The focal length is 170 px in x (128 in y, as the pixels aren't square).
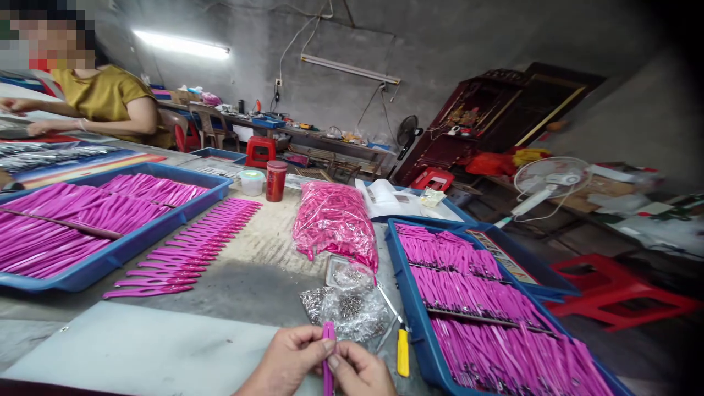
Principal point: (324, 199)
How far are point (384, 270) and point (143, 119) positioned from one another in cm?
132.3

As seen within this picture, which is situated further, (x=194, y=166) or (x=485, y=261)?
(x=194, y=166)

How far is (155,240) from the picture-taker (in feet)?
1.26

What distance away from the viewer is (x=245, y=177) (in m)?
0.57

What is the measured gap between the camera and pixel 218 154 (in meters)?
1.30

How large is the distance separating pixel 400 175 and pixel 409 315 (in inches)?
111.43

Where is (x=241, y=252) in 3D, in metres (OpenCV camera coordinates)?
(-0.199, 0.168, 0.411)

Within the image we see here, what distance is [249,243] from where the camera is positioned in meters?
0.44

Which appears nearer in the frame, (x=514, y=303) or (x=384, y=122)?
(x=514, y=303)

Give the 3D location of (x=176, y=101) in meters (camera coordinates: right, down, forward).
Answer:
(-1.894, -1.677, 2.192)

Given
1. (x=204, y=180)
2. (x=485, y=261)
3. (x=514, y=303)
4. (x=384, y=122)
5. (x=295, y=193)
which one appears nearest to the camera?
(x=514, y=303)

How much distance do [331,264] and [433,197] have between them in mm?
681

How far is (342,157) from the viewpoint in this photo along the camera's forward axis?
3079mm

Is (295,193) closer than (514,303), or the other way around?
(514,303)

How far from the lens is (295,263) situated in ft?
1.35

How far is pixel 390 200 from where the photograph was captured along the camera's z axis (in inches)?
25.78

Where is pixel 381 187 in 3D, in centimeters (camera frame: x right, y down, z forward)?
(24.9, -7.1, 74.7)

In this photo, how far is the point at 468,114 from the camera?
2068 mm

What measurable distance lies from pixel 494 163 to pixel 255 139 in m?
2.72

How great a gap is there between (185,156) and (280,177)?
642 mm

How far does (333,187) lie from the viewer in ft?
1.95

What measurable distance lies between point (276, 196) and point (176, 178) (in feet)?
1.18

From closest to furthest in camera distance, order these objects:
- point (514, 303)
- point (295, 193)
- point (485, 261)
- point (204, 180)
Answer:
point (514, 303), point (485, 261), point (204, 180), point (295, 193)
